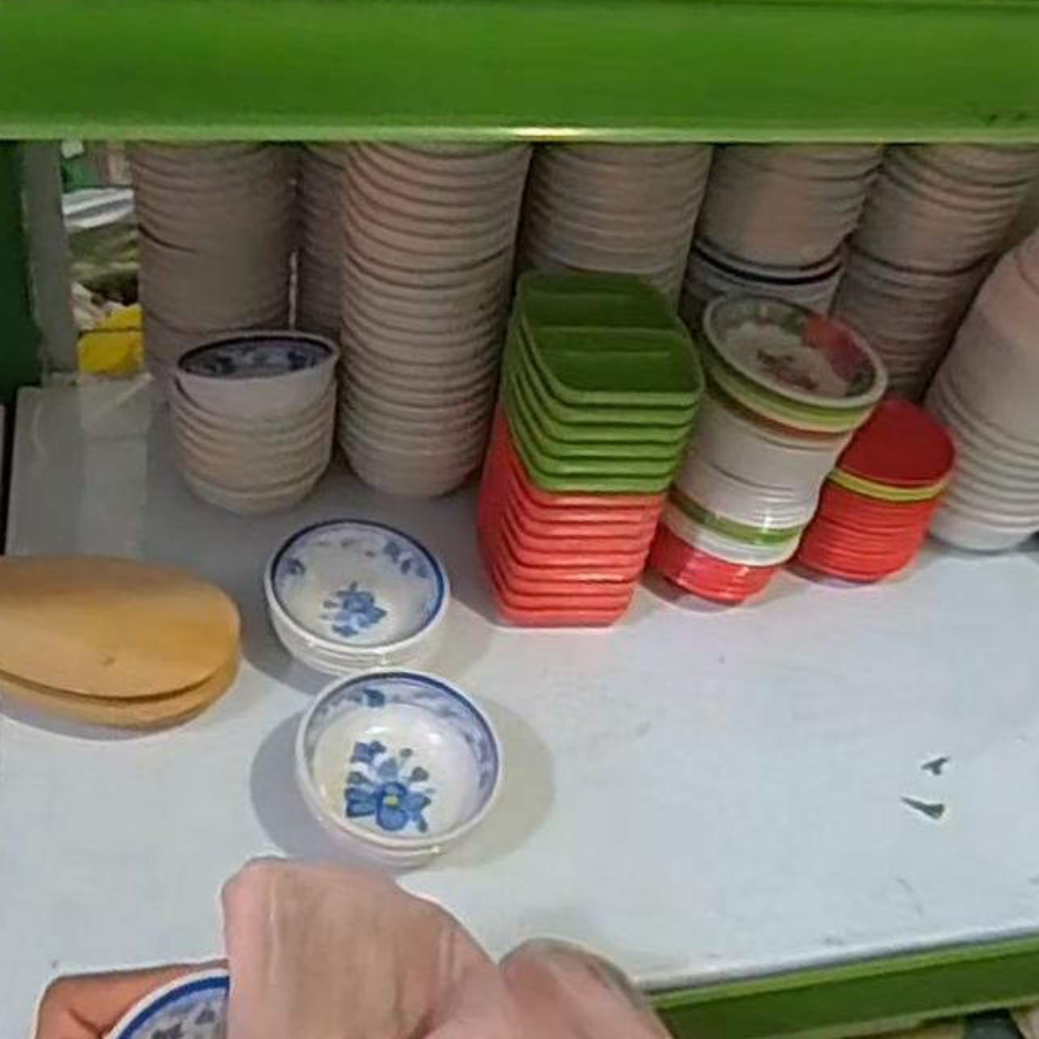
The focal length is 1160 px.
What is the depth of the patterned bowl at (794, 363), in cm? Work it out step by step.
Edge pixels: (701, 321), (885, 393)
Actual size: about 10.0 cm
Apparent size = sqrt((885 - 701)^2 + (393 - 321)^2) = 198 px
Distance from the camera = focal length * actual size / apparent size = 1160 * 10.0 / 198 = 58.6 cm
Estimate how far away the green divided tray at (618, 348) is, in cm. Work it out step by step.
Edge pixels: (510, 336), (690, 336)
Actual size: about 8.5 cm
Apparent size = 690 - 510 = 180 px
Distance from the camera = focal length * actual size / apparent size = 1160 * 8.5 / 180 = 54.8 cm
